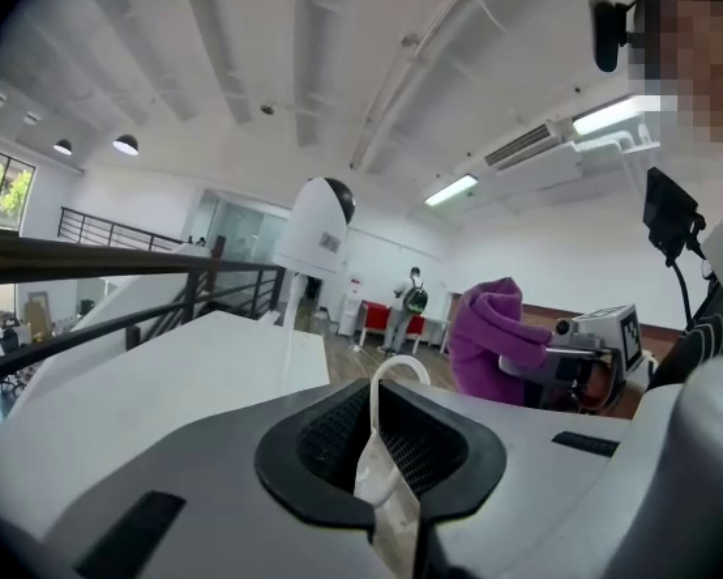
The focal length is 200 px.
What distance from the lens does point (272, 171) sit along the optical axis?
374.0cm

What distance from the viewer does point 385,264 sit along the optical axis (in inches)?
171.28

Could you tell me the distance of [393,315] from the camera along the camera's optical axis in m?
3.491

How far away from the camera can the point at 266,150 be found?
3616 millimetres

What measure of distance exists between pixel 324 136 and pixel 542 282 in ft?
15.613

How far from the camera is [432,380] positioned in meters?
2.638

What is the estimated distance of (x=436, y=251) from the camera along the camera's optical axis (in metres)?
4.543

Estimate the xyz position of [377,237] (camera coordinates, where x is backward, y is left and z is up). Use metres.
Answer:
(-4.290, -0.359, 1.170)

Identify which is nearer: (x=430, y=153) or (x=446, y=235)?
(x=430, y=153)

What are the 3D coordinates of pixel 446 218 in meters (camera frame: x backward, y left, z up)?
(-4.538, -2.151, 1.788)

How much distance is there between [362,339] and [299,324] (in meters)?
1.328

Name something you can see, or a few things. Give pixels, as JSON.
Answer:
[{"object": "thin white cable", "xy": [375, 409]}]

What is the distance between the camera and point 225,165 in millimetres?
3496

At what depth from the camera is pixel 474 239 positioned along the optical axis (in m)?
3.980

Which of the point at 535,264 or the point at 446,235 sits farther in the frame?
the point at 446,235

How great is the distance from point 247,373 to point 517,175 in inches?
122.48

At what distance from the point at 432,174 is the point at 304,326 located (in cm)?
395.9
